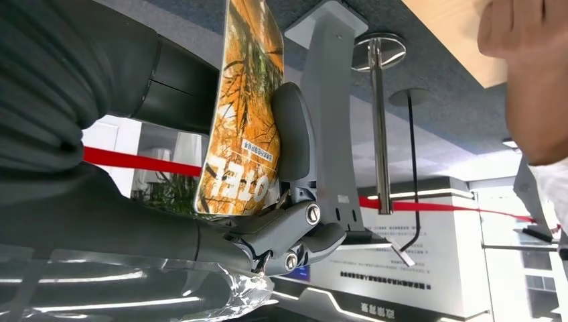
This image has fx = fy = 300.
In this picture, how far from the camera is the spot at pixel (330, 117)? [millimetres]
1407 millimetres
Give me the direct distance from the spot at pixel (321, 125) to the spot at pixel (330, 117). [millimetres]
83 millimetres
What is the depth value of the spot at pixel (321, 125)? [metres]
1.358 metres
